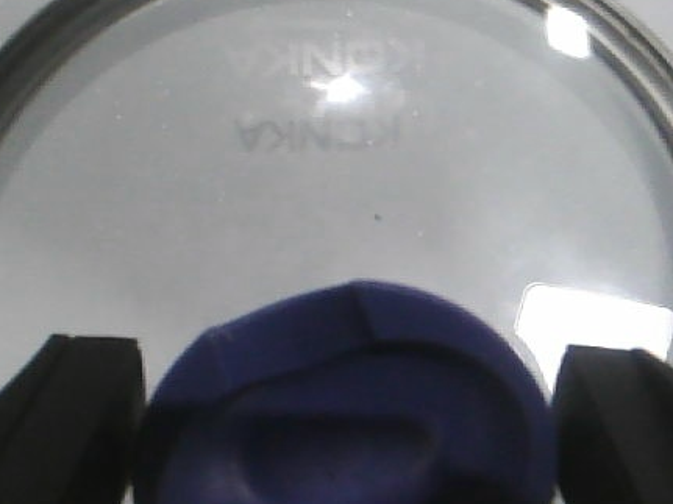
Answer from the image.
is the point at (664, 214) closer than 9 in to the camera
yes
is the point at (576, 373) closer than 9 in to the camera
yes
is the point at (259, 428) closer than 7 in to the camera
yes
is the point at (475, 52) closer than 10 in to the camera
yes
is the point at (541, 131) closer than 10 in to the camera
yes
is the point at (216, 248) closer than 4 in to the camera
no
